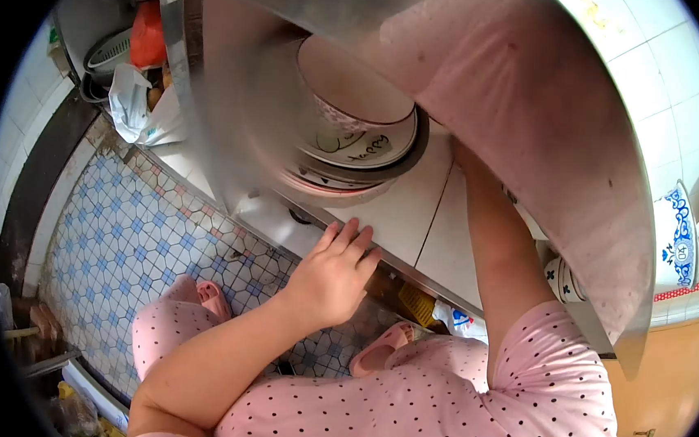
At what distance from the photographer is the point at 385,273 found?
531 millimetres

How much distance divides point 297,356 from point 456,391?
0.585 meters

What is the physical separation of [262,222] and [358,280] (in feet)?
1.343

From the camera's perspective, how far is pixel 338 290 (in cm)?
27.0

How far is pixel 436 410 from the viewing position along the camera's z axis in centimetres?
17.4

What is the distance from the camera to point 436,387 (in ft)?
0.703

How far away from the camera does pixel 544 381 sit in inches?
4.79

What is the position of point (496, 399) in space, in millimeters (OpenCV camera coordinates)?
(121, 153, 144)

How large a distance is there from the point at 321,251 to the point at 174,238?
58.7cm

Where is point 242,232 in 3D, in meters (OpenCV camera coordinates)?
(-0.322, 0.040, 0.711)

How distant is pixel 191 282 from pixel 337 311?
345 mm

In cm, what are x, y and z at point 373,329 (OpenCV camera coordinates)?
(7.5, 37.0, 78.2)

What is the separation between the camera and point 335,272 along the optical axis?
27.9 cm

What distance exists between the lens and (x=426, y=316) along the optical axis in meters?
0.574

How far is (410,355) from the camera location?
484mm

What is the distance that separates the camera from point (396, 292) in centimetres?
55.5
